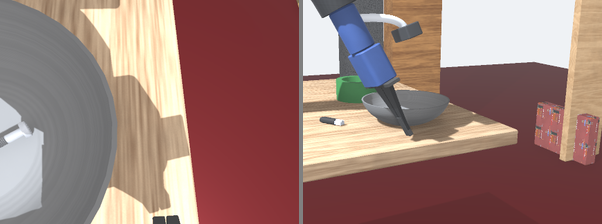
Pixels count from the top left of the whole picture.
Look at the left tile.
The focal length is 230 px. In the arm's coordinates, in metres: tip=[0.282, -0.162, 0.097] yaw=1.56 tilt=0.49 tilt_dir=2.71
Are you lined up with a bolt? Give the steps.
Bolt: pixel (16, 134)
Going straight down, the gripper lands at: (161, 219)
Error right in the image ≈ -0.097 m
Error up in the image ≈ 0.060 m
Image right, in the arm's axes = (cos(yaw), sin(yaw)) = (cos(1.56), sin(1.56)) = (0.011, 1.000)
Image up, in the arm's axes = (-sin(yaw), cos(yaw)) = (-1.000, 0.011)
Move = error right * image right + error up * image up = -0.097 * (0.011, 1.000) + 0.060 * (-1.000, 0.011) = (-0.061, -0.096) m
Goal = tip + move = (0.282, -0.162) + (-0.061, -0.096) = (0.221, -0.258) m
Length of the move = sqrt((-0.061)^2 + (-0.096)^2) = 0.114 m
Lined up (within 0.02 m)? 0.114 >= 0.02, so no
